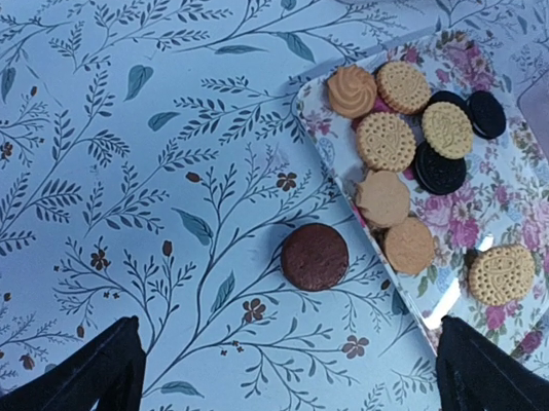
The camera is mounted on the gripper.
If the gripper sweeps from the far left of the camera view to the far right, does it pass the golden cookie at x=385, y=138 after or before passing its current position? after
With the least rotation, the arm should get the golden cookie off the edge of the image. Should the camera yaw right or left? left
